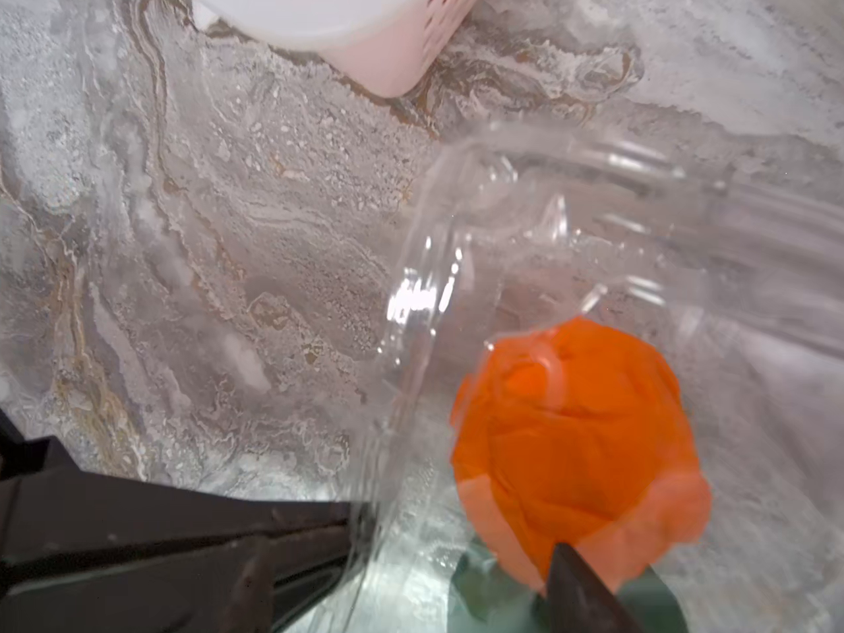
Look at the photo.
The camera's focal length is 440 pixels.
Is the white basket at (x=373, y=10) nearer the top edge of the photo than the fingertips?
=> yep
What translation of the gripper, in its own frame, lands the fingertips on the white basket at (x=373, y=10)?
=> left 8 mm; up 102 mm; forward 64 mm
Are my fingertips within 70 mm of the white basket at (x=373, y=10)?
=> nope
